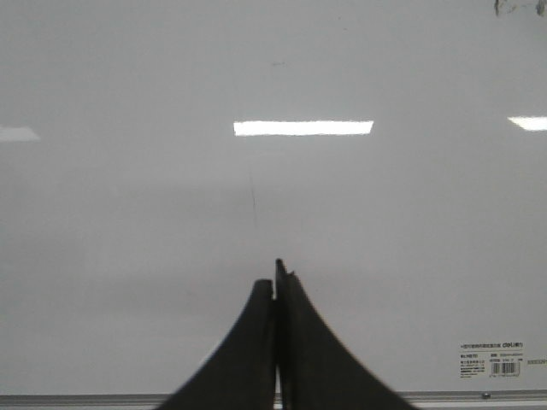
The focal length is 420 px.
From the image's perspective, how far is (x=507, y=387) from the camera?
33.3 centimetres

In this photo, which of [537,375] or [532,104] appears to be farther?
[537,375]

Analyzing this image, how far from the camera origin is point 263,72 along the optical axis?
30.4 centimetres

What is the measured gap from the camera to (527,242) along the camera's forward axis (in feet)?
1.041

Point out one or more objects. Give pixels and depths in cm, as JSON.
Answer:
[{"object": "small printed label", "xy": [501, 358], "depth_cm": 32.8}]

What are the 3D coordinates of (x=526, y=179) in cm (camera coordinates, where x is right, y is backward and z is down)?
(18.8, -31.2, -1.1)

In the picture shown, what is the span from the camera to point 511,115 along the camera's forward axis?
0.308m

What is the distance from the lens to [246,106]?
307 mm

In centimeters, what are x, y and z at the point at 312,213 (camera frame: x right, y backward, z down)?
(3.1, -31.4, 1.3)

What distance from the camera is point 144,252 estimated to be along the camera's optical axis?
31.8 centimetres

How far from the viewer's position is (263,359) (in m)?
0.075

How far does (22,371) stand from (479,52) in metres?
0.419

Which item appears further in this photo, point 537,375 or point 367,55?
point 537,375

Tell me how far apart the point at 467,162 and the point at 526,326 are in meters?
0.136

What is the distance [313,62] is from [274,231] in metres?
0.127

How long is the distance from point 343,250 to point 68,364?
228 mm

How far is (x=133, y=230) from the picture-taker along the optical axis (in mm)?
316
